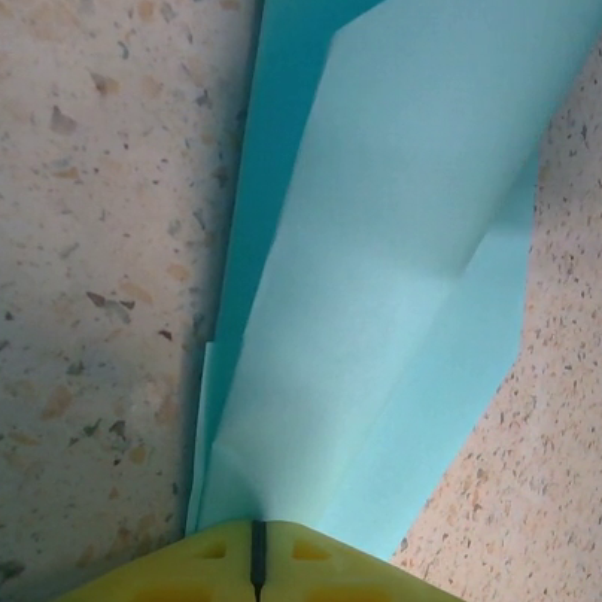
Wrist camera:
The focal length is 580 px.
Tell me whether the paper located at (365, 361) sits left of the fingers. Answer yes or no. no
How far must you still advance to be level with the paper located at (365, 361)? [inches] 0.8 inches in the pointing direction.
